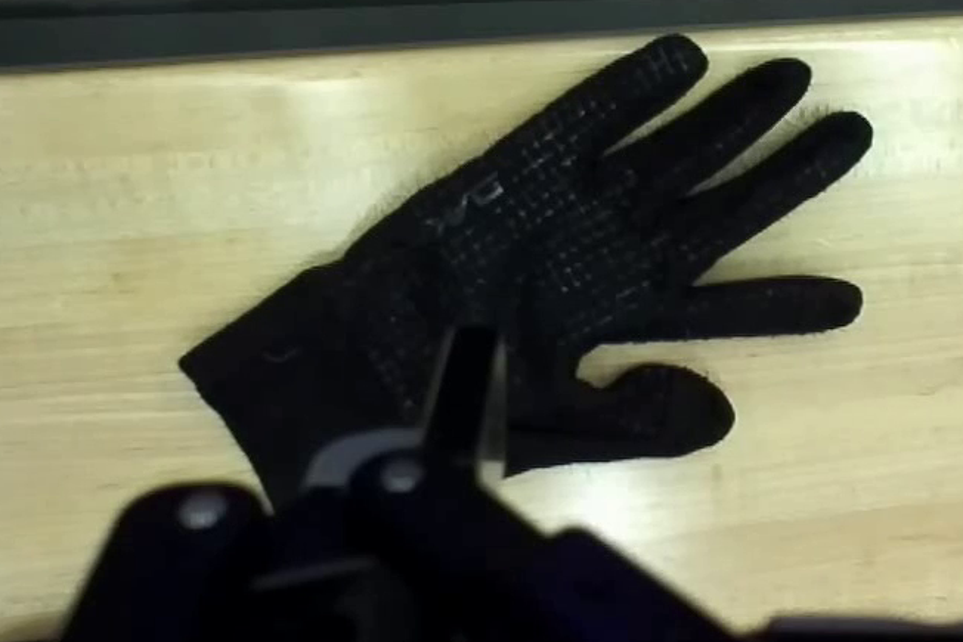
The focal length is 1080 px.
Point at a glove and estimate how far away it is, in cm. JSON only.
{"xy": [554, 245], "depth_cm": 34.4}
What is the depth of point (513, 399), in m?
0.352
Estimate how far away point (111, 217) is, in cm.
34.4
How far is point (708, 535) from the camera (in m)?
0.408
